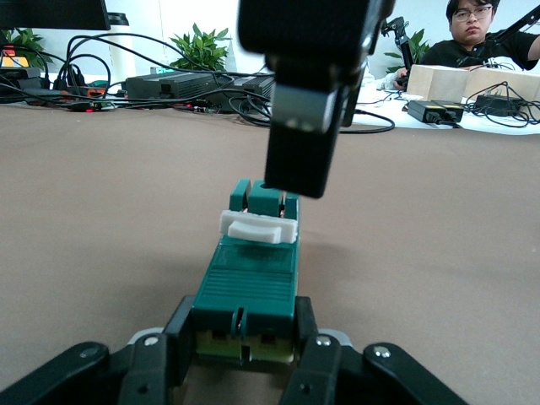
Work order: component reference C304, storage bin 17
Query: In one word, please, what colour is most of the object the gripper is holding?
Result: Green
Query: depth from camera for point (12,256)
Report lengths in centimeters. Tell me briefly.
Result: Approximately 20.6 cm.
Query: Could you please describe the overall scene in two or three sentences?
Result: A robot gripper is holding a green plastic part with a white piece across it above a brown work surface, while a dark, blocky device hangs down close to the part. Behind it are black cables, dark electronic equipment, part of a monitor and some green plants. At the upper right, a person wearing glasses and a dark top is near a white table with boxes and more cables.
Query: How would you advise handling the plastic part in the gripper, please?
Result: Grip its sides gently but firmly.
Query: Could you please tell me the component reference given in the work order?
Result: C304
